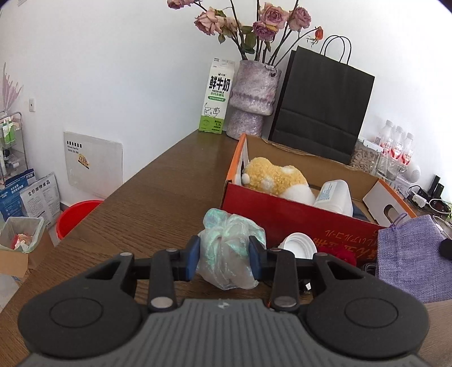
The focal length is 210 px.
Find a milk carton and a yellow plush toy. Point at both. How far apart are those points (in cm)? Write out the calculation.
Milk carton: pixel (216, 96), depth ≈ 58.5 cm
Yellow plush toy: pixel (271, 178), depth ≈ 29.6 cm
Offset across the image ≈ 27.5 cm
Depth offset = 58.5 − 29.6 = 28.9 cm
Straight-line distance = √(offset across the image² + depth offset²) = √(27.5² + 28.9²) = 39.9 cm
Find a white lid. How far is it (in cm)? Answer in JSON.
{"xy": [299, 246], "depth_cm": 18.3}
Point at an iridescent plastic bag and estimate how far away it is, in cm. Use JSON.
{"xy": [229, 248], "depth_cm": 13.0}
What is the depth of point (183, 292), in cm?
16.9
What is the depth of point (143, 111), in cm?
74.5
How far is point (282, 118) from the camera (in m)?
0.564
